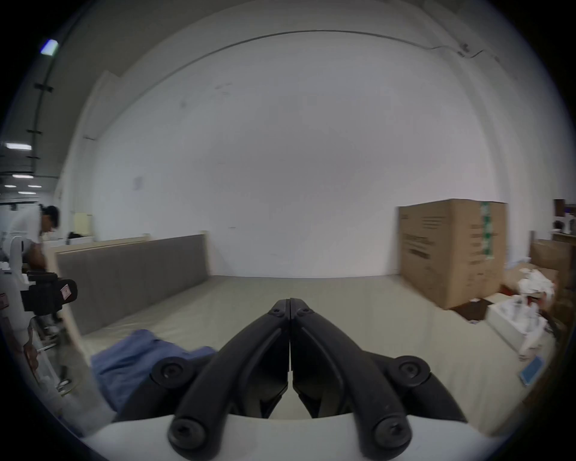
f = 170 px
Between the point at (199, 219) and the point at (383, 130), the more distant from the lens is the point at (199, 219).
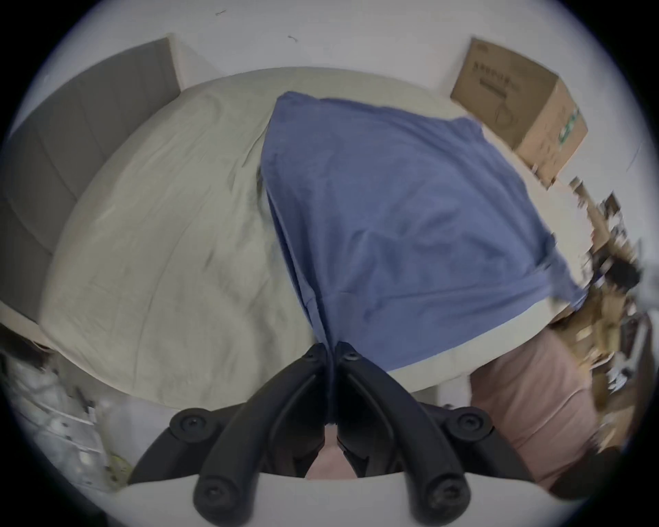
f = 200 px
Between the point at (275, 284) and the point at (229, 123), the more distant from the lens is the point at (229, 123).
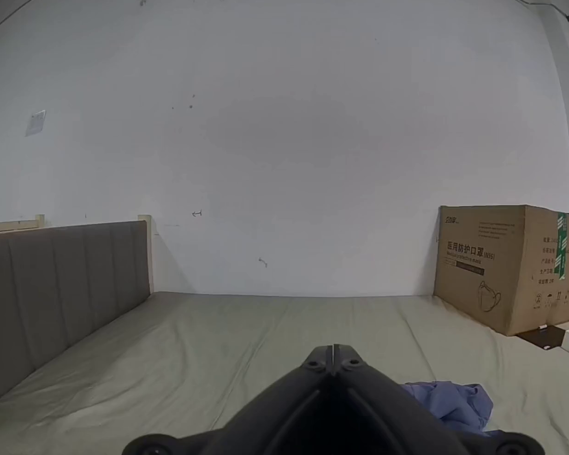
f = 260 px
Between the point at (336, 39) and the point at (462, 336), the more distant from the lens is the point at (336, 39).
